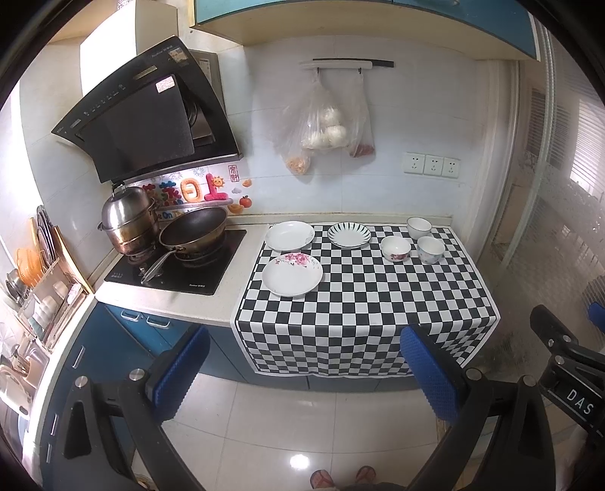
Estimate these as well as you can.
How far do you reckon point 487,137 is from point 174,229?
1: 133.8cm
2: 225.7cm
1
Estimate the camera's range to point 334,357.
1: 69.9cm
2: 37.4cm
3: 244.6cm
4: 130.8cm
1
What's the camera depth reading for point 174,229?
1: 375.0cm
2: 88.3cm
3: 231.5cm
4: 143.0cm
2
